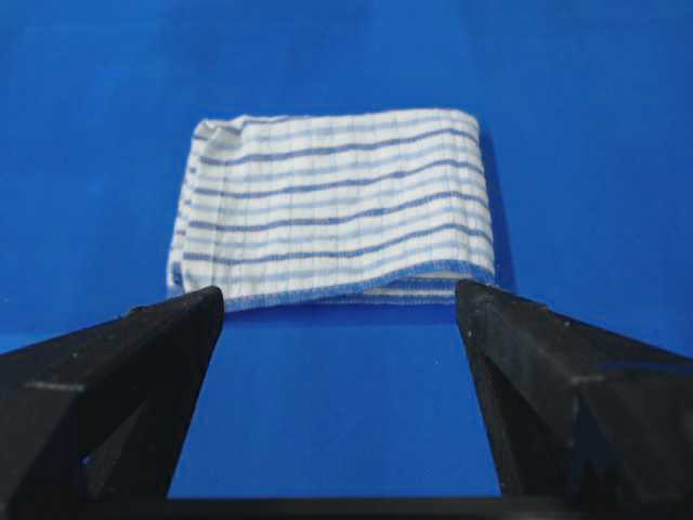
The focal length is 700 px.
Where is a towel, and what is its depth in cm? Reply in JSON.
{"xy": [362, 208], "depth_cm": 39.4}
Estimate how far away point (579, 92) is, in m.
0.456
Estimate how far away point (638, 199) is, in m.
0.393
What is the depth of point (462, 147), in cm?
40.5
